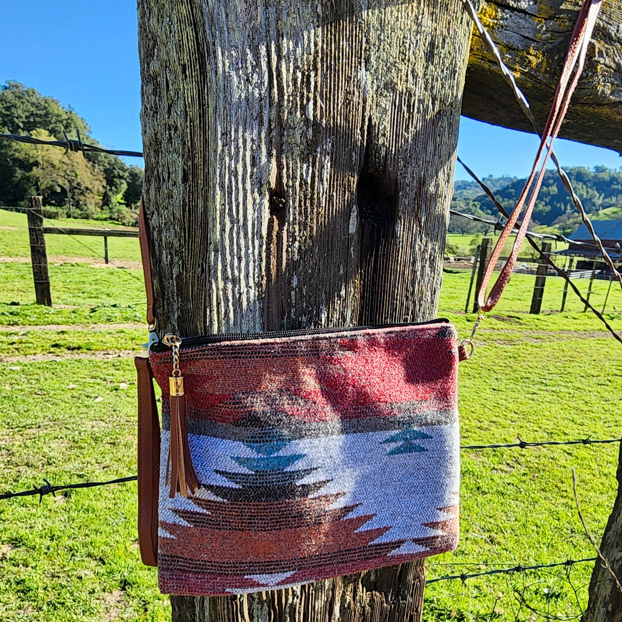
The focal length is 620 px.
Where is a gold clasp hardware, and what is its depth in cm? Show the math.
Position in the image: (472, 338)
Edge pixels: (466, 357), (481, 310)
Apparent size = √((481 - 466)² + (357 - 310)²) = 49 px
Actual size ≈ 4.6 cm
Distance from the camera = focal length × actual size / apparent size = 620 × 4.6 / 49 = 58.2 cm
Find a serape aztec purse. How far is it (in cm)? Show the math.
Position in the image: (309, 457)
Edge pixels: (160, 519), (456, 392)
Apparent size = √((456 - 160)² + (519 - 392)²) = 322 px
Actual size ≈ 27.1 cm
Distance from the camera = focal length × actual size / apparent size = 620 × 27.1 / 322 = 52.2 cm
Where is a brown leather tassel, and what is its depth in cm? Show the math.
Position in the image: (179, 444)
Edge pixels: (177, 376), (183, 496)
Apparent size = √((183 - 177)² + (496 - 376)²) = 120 px
Actual size ≈ 9.6 cm
Distance from the camera = focal length × actual size / apparent size = 620 × 9.6 / 120 = 49.6 cm
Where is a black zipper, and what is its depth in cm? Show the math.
Position in the image: (280, 335)
Edge pixels: (151, 347), (447, 320)
Apparent size = √((447 - 151)² + (347 - 320)²) = 297 px
Actual size ≈ 23.9 cm
Distance from the camera = focal length × actual size / apparent size = 620 × 23.9 / 297 = 49.9 cm
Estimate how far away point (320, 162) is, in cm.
50.2
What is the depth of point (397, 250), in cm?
54.6
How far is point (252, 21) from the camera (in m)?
0.464
